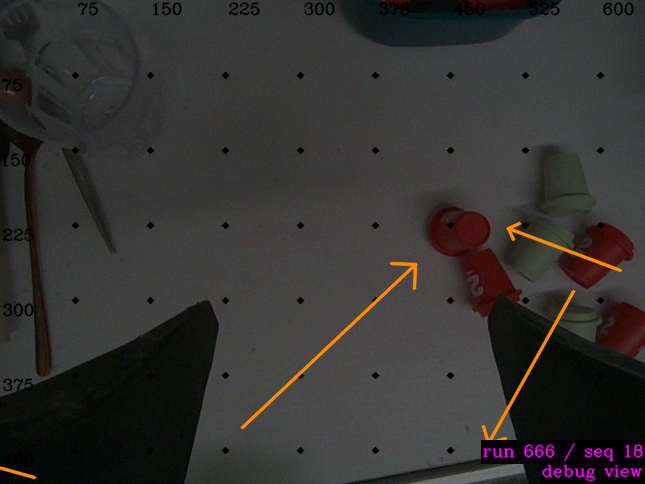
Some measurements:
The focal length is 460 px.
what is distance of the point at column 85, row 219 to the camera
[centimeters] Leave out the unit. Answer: 33.2
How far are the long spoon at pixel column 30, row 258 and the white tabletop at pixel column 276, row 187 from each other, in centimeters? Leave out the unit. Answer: 18.1
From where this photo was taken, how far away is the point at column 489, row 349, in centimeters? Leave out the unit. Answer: 35.1
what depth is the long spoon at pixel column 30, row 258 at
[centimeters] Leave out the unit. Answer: 32.5
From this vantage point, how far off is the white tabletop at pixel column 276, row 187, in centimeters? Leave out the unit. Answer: 34.4
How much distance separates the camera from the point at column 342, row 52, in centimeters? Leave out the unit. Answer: 35.3
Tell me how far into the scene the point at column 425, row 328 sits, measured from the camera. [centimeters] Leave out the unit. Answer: 34.8
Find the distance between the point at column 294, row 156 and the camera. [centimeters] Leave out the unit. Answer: 34.6
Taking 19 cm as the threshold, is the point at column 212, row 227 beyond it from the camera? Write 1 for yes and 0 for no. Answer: 1
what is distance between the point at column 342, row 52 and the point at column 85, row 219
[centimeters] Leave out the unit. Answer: 22.9
